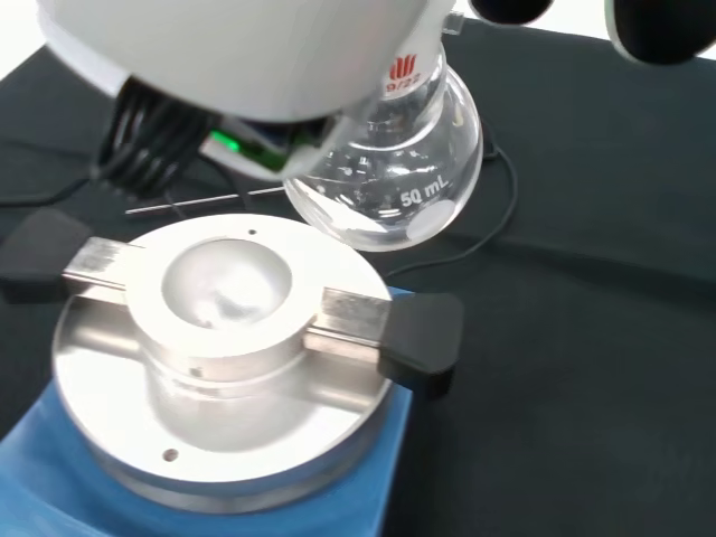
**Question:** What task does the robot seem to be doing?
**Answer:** Moving a glass flask to or from a metal holder

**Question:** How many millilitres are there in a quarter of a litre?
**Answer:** 250 millilitres

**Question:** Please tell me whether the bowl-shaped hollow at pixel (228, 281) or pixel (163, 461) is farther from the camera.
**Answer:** The bowl-shaped hollow at pixel (228, 281).

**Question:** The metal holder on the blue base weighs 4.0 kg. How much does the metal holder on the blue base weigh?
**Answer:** 4.0 kg

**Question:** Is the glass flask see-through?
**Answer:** Yes, it is clear.

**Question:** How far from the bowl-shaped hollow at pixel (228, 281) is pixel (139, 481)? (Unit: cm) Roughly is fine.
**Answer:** 9 centimetres.

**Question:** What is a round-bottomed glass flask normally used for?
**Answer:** Holding, heating or mixing liquids in a lab

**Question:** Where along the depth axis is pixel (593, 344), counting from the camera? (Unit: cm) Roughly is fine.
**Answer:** 42 centimetres.

